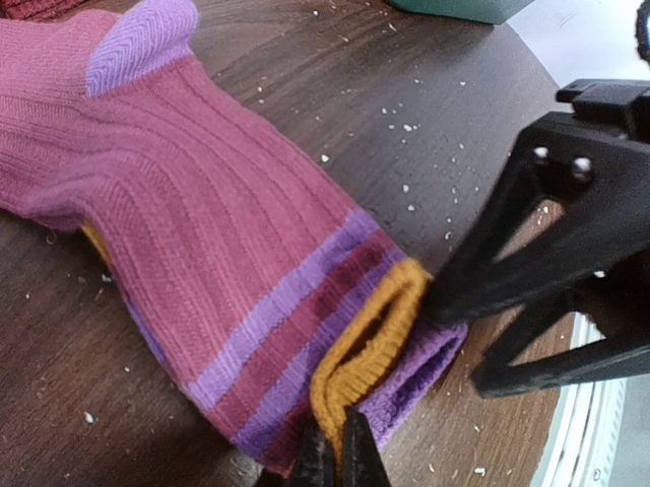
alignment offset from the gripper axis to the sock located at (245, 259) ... Left 26 mm; up 46 mm.
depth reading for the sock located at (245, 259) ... 94 mm.
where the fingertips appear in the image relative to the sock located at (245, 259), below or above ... Below.
